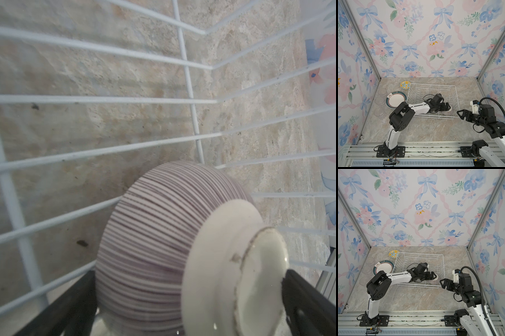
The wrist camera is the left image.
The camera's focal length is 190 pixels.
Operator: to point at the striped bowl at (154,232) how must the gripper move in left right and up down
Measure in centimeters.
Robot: Correction is 1.5 centimeters left and 2.9 centimeters up.
